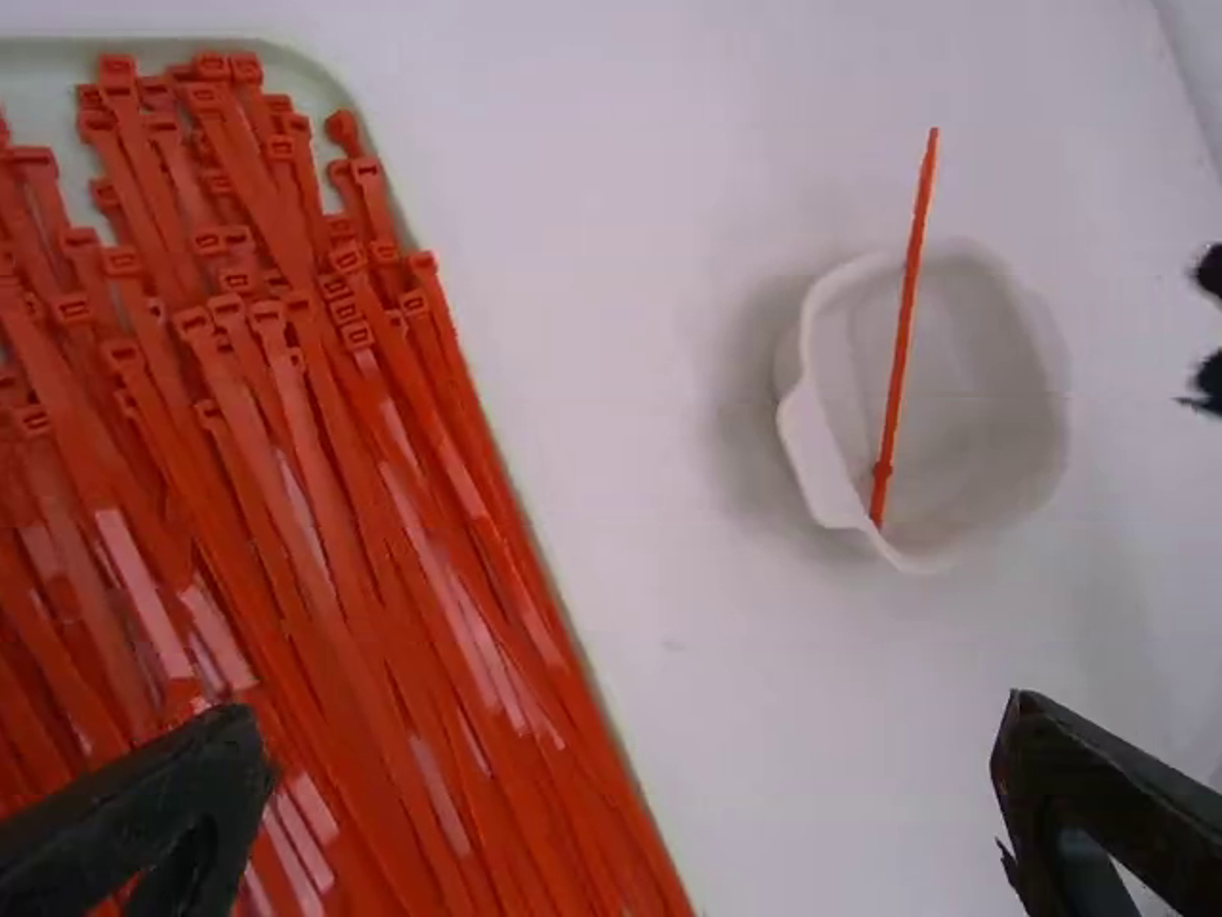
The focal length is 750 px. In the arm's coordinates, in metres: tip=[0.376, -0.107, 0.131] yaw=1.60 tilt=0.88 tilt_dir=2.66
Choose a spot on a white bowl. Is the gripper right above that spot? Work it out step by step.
White bowl: pixel (1003, 404)
Where the gripper would land: (374, 708)
Offset right in the image ≈ 0.333 m
Offset up in the image ≈ 0.157 m
Image right, in the arm's axes = (cos(yaw), sin(yaw)) = (cos(1.60), sin(1.60)) = (-0.029, 1.000)
Image up, in the arm's axes = (-sin(yaw), cos(yaw)) = (-1.000, -0.029)
Move = offset right × image right + offset up × image up = 0.333 × (-0.029, 1.000) + 0.157 × (-1.000, -0.029) = (-0.167, 0.328) m
New position = tip + move = (0.376, -0.107) + (-0.167, 0.328) = (0.209, 0.221) m
Distance to move = √((-0.167)² + 0.328²) = 0.368 m
Lined up (within 0.02 m)? 0.368 ≥ 0.02, so no
